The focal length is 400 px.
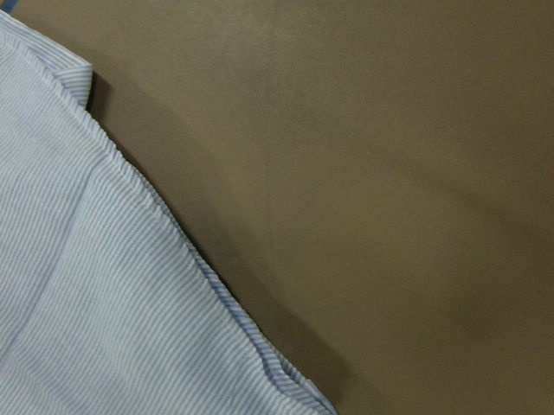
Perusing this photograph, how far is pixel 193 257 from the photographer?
18.8 centimetres

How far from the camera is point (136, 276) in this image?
0.606 ft

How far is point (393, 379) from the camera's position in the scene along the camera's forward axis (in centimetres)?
17.3

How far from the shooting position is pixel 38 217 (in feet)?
0.681

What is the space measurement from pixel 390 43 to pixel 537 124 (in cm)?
7.2

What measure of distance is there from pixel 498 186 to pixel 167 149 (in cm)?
15.9

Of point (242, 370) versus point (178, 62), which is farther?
point (178, 62)

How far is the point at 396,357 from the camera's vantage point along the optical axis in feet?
0.567

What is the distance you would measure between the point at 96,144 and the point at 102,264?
60 millimetres

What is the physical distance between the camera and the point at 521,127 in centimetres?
16.7

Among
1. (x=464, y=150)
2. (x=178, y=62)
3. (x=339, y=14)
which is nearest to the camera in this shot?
(x=464, y=150)

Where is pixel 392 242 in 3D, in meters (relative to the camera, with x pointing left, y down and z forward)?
(-0.051, 0.016, 0.178)

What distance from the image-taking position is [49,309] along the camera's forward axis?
20.7cm

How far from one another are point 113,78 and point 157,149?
52 millimetres

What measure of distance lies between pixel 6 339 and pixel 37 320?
23mm

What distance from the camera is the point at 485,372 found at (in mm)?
163

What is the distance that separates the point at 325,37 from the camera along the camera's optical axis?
0.636 feet

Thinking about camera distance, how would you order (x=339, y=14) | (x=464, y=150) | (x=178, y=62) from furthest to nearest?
1. (x=178, y=62)
2. (x=339, y=14)
3. (x=464, y=150)

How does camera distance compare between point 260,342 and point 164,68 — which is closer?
point 260,342

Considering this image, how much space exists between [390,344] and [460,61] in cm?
12.8

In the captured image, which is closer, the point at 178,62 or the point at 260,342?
the point at 260,342

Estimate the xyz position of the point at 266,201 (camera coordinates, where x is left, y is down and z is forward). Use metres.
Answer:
(0.006, -0.003, 0.195)

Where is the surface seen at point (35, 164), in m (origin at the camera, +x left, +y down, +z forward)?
(0.128, -0.022, 0.210)
